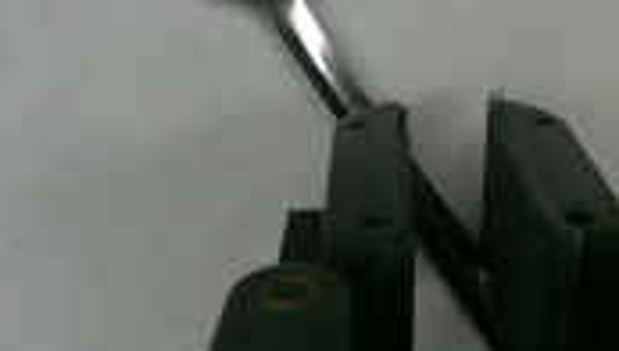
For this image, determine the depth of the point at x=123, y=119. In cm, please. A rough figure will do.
The point at x=123, y=119 sits about 12 centimetres away.
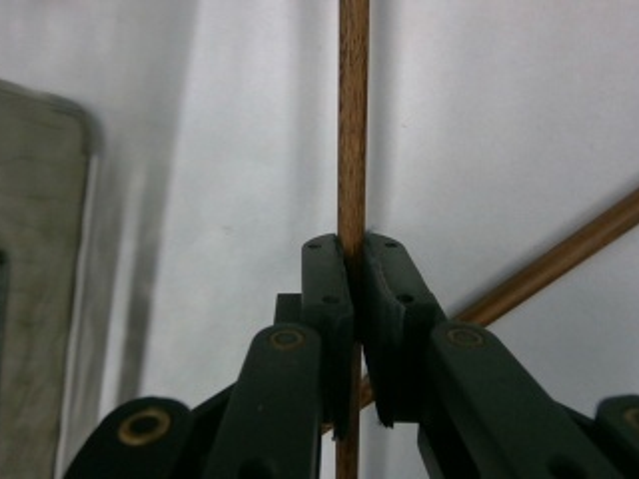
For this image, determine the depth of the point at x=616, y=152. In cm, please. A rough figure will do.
The point at x=616, y=152 sits about 11 centimetres away.
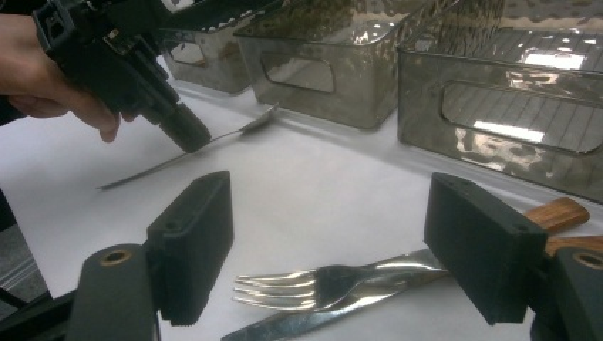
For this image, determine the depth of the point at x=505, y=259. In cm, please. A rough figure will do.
The point at x=505, y=259 sits about 7 centimetres away.
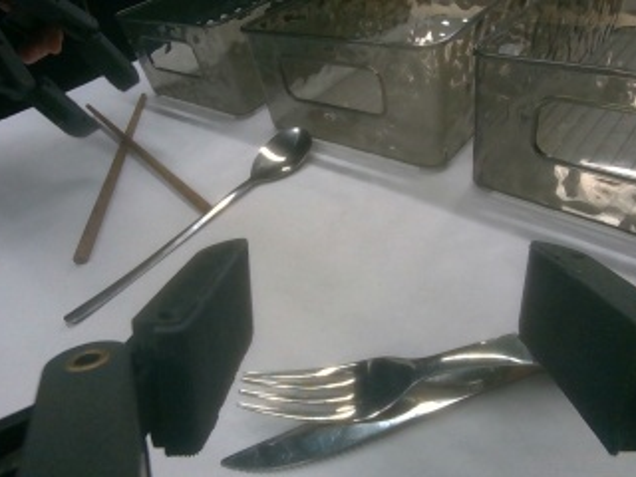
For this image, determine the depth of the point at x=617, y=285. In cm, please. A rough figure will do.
The point at x=617, y=285 sits about 7 centimetres away.
